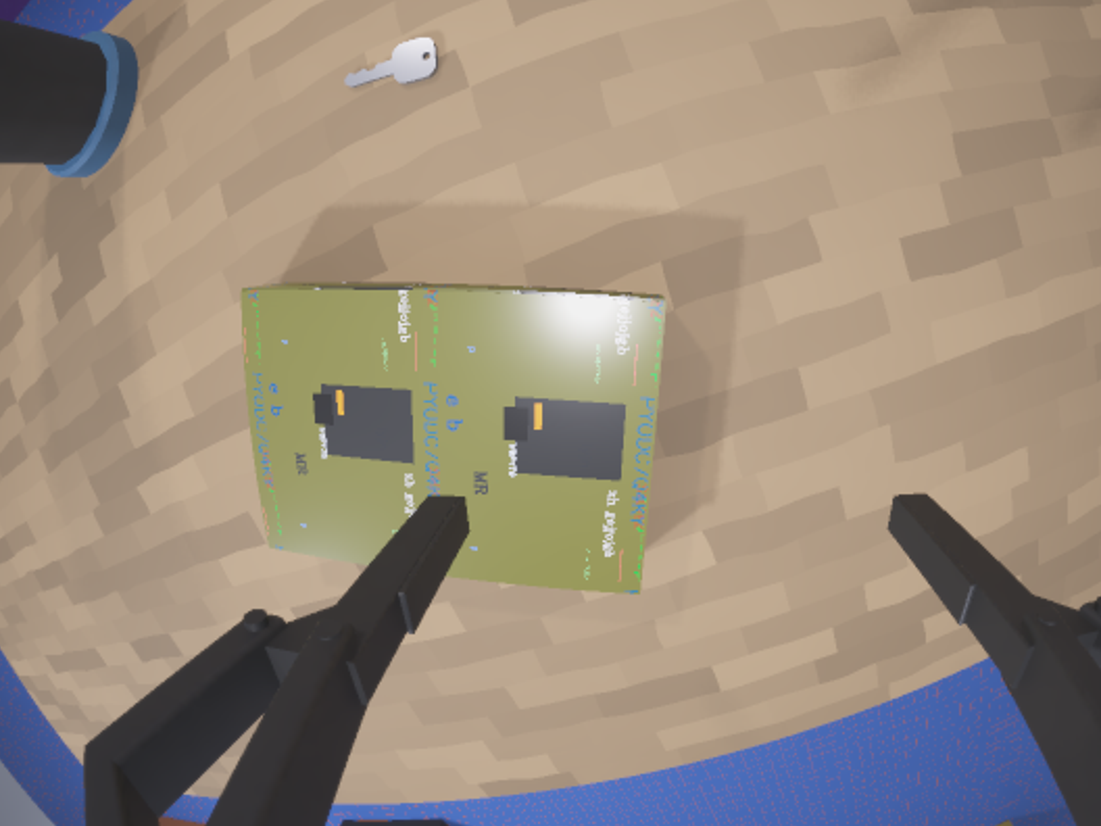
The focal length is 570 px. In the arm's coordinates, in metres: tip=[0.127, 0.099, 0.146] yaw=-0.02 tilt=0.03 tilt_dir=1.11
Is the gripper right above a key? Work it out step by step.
Key: at (401, 65)
Spot straight below the gripper: (660, 394)
Offset right in the image ≈ -0.112 m
Offset up in the image ≈ 0.152 m
Image right, in the arm's axes = (cos(yaw), sin(yaw)) = (cos(-0.02), sin(-0.02)) = (1.000, -0.020)
Image up, in the arm's axes = (-sin(yaw), cos(yaw)) = (0.020, 1.000)
Move = offset right × image right + offset up × image up = -0.112 × (1.000, -0.020) + 0.152 × (0.020, 1.000) = (-0.109, 0.154) m
Goal = tip + move = (0.127, 0.099) + (-0.109, 0.154) = (0.018, 0.253) m
Distance to move = √((-0.109)² + 0.154²) = 0.189 m
Lined up (within 0.02 m)? 0.189 ≥ 0.02, so no
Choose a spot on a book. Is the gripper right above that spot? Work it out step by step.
Book: at (457, 422)
Spot straight below the gripper: (660, 394)
Offset right in the image ≈ -0.081 m
Offset up in the image ≈ -0.003 m
Image right, in the arm's axes = (cos(yaw), sin(yaw)) = (cos(-0.02), sin(-0.02)) = (1.000, -0.020)
Image up, in the arm's axes = (-sin(yaw), cos(yaw)) = (0.020, 1.000)
Move = offset right × image right + offset up × image up = -0.081 × (1.000, -0.020) + (-0.003) × (0.020, 1.000) = (-0.081, -0.001) m
Goal = tip + move = (0.127, 0.099) + (-0.081, -0.001) = (0.046, 0.098) m
Distance to move = √((-0.081)² + (-0.001)²) = 0.081 m
Lined up (within 0.02 m)? 0.081 ≥ 0.02, so no
